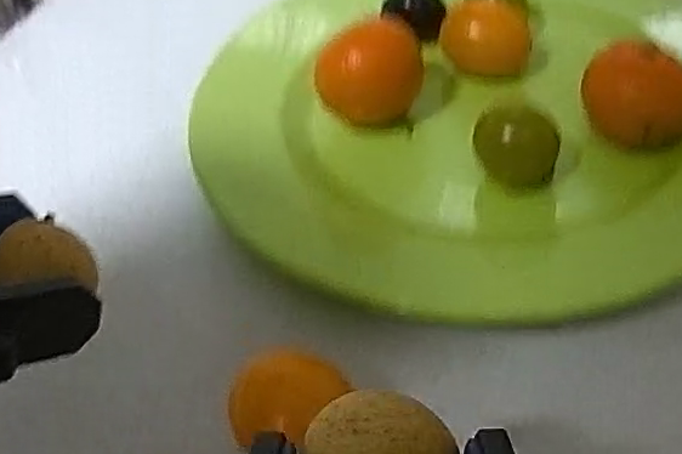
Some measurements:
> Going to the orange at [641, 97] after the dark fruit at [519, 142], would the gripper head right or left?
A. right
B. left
A
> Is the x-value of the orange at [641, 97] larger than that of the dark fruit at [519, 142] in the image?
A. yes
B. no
A
